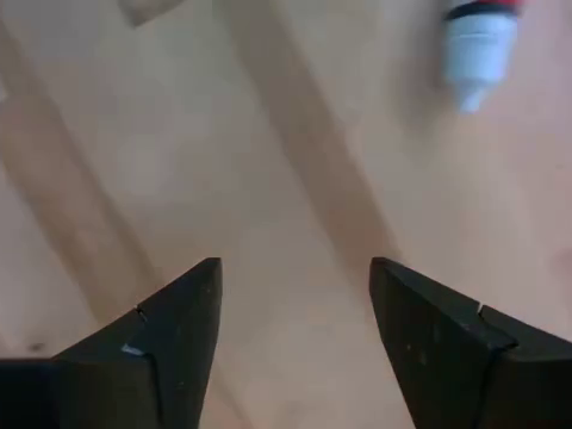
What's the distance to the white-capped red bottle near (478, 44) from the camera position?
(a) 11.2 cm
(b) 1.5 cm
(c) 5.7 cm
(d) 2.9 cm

(a) 11.2 cm

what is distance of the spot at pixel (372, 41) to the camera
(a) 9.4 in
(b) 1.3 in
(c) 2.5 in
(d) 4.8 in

(d) 4.8 in

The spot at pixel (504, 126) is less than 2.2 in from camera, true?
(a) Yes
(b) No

(b) No

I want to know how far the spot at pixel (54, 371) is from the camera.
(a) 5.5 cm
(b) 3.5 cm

(b) 3.5 cm

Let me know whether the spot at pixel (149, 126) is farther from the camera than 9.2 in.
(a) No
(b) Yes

(a) No

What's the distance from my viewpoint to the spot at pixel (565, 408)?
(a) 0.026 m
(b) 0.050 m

(b) 0.050 m

